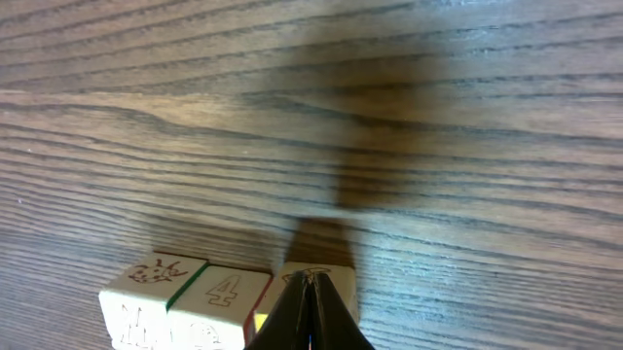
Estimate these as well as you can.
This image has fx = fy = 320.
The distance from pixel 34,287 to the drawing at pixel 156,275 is 112 millimeters.
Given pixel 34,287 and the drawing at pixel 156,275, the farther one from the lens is pixel 34,287.
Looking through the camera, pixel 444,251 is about 111 millimeters away.
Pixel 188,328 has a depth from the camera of 113 millimeters.
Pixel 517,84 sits 90 millimeters from the camera.
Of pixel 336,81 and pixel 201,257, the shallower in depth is pixel 336,81.
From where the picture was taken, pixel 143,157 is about 132 millimeters away.
